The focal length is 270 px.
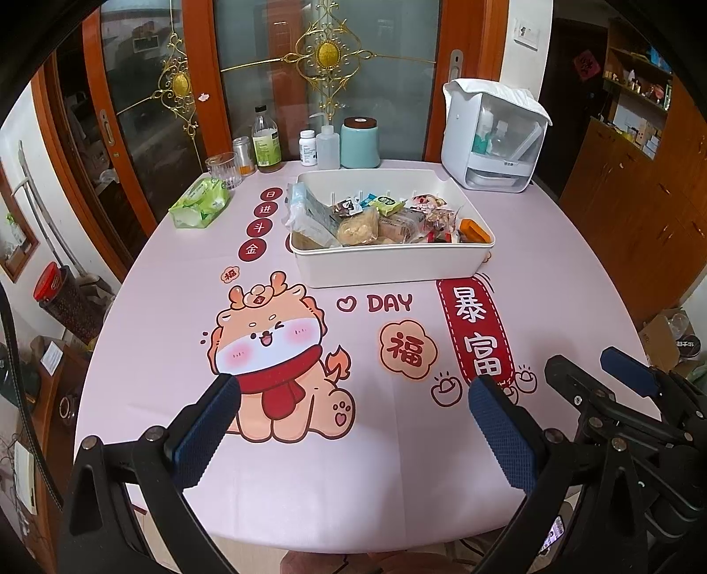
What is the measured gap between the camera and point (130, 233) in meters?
1.000

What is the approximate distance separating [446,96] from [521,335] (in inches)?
24.70

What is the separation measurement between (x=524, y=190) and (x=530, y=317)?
0.520 meters

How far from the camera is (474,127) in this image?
1.596 feet

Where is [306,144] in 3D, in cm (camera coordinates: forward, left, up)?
(64.1, 12.0, 41.6)

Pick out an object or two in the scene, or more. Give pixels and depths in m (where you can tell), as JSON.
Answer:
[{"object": "ribbed drinking glass", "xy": [223, 170]}, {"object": "white snack bin", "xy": [389, 265], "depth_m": 0.392}, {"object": "green-labelled glass bottle", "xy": [266, 141]}, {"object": "teal canister", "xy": [360, 143], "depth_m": 0.612}, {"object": "pink printed desk", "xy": [398, 464], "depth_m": 0.270}, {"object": "white appliance", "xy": [493, 141], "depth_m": 0.536}]

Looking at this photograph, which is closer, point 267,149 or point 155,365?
point 155,365

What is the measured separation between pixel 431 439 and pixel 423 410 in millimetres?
40

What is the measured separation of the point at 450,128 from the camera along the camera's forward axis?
0.575 m

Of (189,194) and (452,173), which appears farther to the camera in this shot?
(452,173)

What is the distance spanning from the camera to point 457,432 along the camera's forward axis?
0.951 feet

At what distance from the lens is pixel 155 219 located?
35.04 inches

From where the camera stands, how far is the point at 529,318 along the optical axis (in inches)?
15.40

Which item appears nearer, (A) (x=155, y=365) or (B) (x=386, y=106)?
(A) (x=155, y=365)

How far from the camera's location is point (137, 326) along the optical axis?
0.374 m

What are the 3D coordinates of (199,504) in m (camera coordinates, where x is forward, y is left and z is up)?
(0.223, 0.187, -0.252)

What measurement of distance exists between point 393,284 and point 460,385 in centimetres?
18.8

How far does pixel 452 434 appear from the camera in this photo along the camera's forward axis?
0.946 ft
